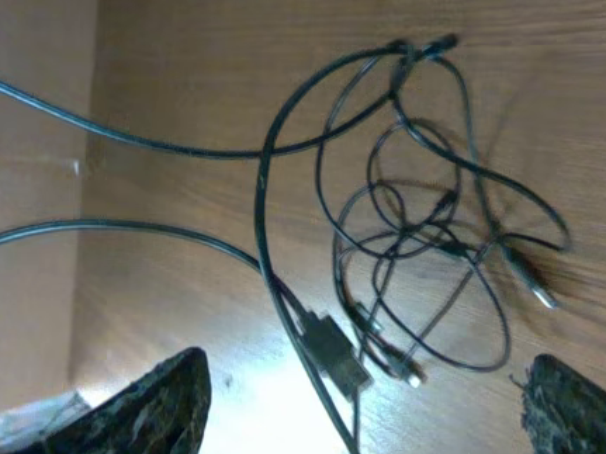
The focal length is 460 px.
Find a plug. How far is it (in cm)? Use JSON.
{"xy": [525, 270], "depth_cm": 30.2}
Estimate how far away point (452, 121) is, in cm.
33.8
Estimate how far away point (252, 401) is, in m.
0.48
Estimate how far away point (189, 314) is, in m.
0.55
